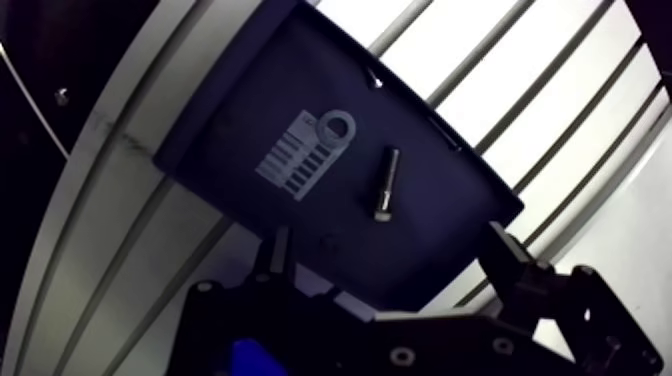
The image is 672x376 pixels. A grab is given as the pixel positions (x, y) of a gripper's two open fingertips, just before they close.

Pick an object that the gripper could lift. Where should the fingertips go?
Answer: [[363, 176], [408, 183]]

